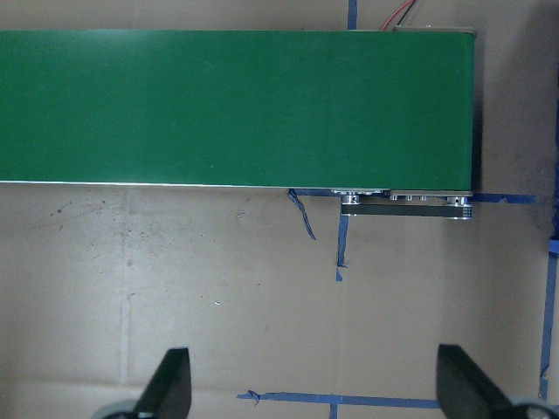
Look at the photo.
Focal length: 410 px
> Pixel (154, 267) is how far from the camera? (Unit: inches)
The depth is 18.6 inches.
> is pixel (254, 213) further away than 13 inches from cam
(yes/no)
Yes.
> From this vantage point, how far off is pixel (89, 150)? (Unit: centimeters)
39.5 centimeters, roughly.
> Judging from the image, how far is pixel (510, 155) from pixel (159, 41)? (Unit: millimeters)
It comes to 393 millimeters.
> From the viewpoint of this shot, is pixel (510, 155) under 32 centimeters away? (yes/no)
No.
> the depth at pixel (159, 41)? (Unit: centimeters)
That's 39.0 centimeters.
